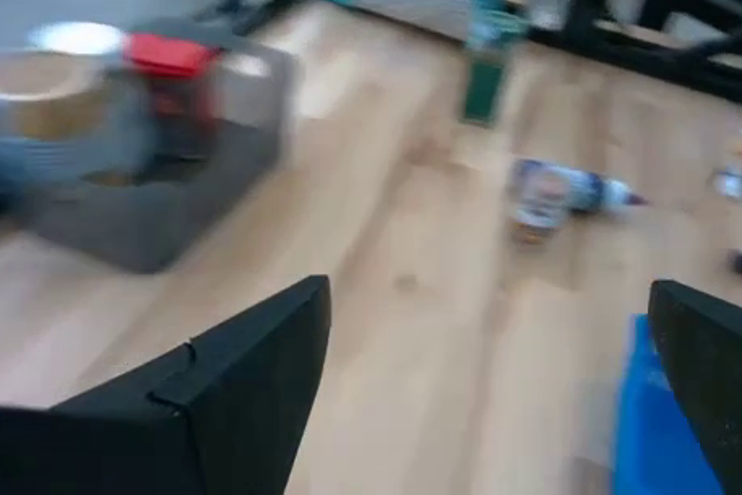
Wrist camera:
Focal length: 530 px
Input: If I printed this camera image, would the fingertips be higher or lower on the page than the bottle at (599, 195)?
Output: Lower.
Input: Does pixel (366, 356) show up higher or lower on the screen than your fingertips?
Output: Lower.
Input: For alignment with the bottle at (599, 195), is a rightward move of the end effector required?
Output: Yes.
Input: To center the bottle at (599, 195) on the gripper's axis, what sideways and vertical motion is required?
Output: Right 110 mm, down 75 mm.
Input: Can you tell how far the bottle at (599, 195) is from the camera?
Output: 410 mm.
